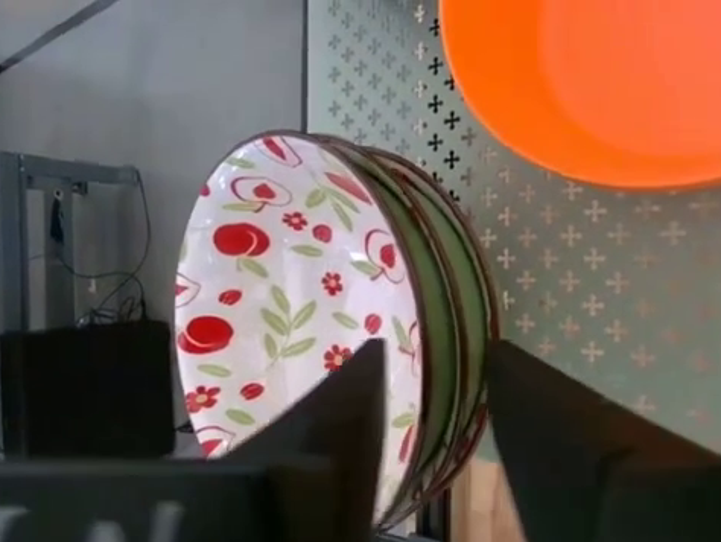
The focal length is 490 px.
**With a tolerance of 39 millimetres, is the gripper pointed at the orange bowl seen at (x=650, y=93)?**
nope

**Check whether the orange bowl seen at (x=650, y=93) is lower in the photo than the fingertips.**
nope

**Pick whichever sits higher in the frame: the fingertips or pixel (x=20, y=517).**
the fingertips

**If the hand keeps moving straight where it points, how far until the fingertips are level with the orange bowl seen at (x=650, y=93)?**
6.2 centimetres

